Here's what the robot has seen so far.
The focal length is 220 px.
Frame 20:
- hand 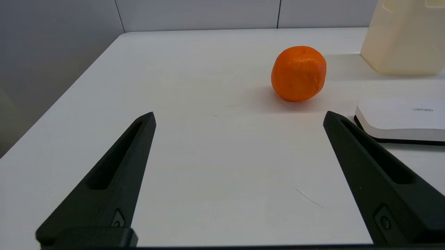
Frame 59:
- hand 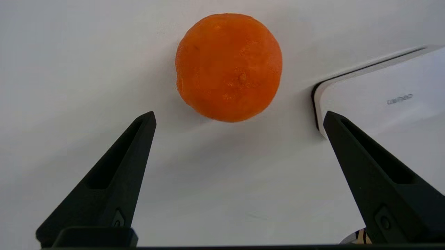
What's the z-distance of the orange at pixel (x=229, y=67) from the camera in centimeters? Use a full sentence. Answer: The distance from the camera to the orange at pixel (x=229, y=67) comes out to 12.5cm.
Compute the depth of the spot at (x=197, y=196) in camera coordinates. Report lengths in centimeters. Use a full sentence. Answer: In this image, the depth of the spot at (x=197, y=196) is roughly 23.9cm.
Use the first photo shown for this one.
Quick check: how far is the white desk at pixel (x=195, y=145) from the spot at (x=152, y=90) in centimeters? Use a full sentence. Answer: The white desk at pixel (x=195, y=145) and the spot at (x=152, y=90) sit about 15.4cm from each other.
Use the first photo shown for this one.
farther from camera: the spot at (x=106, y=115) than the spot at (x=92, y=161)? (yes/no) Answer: Yes.
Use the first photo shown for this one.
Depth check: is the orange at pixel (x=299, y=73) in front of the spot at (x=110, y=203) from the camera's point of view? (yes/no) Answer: No.
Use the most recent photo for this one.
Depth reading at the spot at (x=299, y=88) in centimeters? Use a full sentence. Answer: The spot at (x=299, y=88) sits 21.1cm from the camera.
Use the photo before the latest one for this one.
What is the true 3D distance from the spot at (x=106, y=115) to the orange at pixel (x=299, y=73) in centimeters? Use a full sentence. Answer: The distance of the spot at (x=106, y=115) from the orange at pixel (x=299, y=73) is about 27.5cm.
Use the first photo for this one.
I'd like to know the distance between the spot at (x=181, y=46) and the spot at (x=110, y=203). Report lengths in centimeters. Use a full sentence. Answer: The real-world distance between the spot at (x=181, y=46) and the spot at (x=110, y=203) is approximately 49.3cm.
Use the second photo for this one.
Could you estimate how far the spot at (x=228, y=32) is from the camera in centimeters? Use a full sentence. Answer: The spot at (x=228, y=32) has a depth from the camera of 12.4cm.
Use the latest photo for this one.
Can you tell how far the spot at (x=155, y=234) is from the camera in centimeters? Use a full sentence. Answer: The z-distance from the camera to the spot at (x=155, y=234) is 25.0cm.
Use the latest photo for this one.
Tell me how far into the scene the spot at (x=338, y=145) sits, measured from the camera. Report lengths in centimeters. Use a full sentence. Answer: Seen from the camera, the spot at (x=338, y=145) lies at a depth of 11.0cm.
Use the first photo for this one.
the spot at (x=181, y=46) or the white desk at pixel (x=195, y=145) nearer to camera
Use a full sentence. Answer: Of the spot at (x=181, y=46) and the white desk at pixel (x=195, y=145), the one in front from the camera's view is the white desk at pixel (x=195, y=145).
